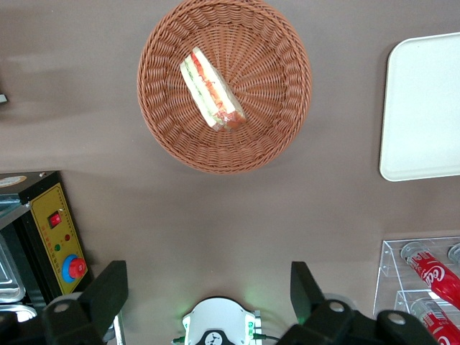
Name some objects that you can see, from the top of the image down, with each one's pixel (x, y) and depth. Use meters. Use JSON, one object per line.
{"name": "brown wicker basket", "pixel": [257, 52], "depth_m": 0.480}
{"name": "wrapped sandwich", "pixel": [216, 103], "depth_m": 0.416}
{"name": "white tray", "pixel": [421, 129], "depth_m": 0.536}
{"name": "red soda bottle", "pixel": [441, 280], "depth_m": 0.533}
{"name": "clear plastic container", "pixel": [399, 286], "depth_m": 0.675}
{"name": "red soda bottle", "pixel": [426, 310], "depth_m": 0.589}

